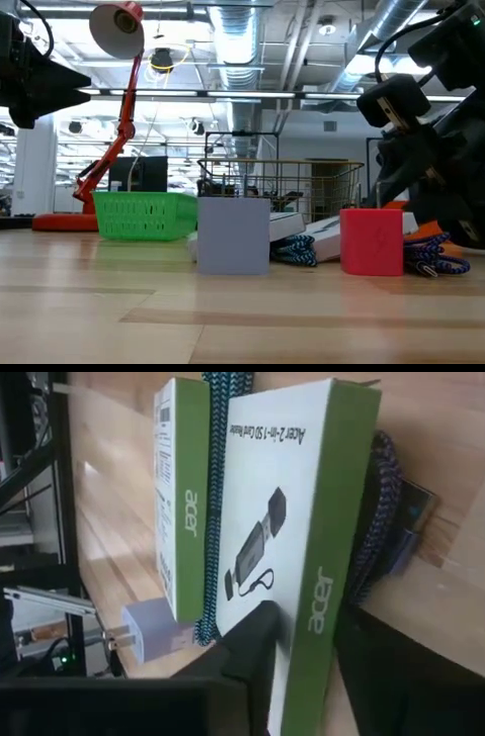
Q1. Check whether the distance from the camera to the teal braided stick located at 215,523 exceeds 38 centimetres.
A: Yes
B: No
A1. B

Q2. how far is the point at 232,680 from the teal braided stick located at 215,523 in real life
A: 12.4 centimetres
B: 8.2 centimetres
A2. A

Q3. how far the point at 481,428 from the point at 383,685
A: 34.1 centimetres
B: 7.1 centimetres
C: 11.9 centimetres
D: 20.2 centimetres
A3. B

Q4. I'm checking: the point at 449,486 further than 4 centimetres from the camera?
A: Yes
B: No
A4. A

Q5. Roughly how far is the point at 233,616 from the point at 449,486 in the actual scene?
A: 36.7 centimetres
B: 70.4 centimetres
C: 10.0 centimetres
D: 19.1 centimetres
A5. C

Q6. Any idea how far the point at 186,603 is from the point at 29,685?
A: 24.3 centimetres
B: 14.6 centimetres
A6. B

